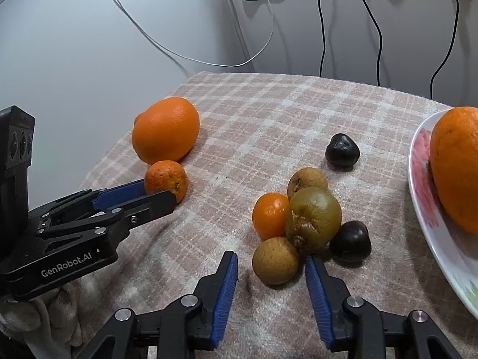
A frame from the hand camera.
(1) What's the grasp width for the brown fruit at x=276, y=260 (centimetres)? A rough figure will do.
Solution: 3 cm
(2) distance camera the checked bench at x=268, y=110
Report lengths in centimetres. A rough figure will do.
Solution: 23 cm
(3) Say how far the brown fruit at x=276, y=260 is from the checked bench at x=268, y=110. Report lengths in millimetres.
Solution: 174 mm
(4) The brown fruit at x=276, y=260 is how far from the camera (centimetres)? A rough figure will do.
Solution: 11 cm
